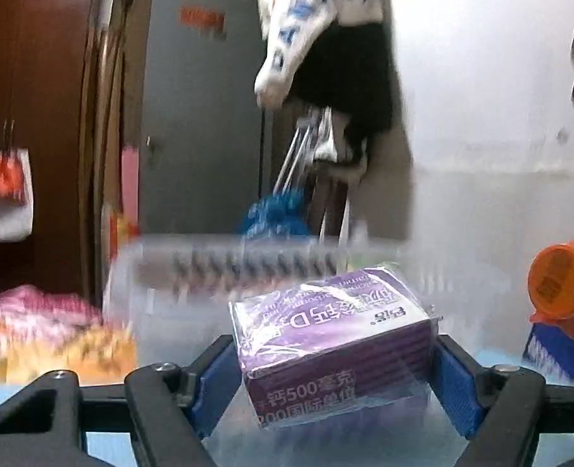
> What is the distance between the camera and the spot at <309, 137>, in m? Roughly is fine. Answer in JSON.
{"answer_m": 1.90}
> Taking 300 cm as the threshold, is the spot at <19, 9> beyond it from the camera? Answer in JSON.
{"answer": false}
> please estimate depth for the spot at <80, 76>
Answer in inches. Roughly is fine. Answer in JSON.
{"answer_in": 86}
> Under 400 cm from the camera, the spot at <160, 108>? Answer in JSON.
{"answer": true}
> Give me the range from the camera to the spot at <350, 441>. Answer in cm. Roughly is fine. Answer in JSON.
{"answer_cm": 31}
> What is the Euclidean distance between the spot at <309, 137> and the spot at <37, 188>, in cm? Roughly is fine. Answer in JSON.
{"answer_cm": 142}
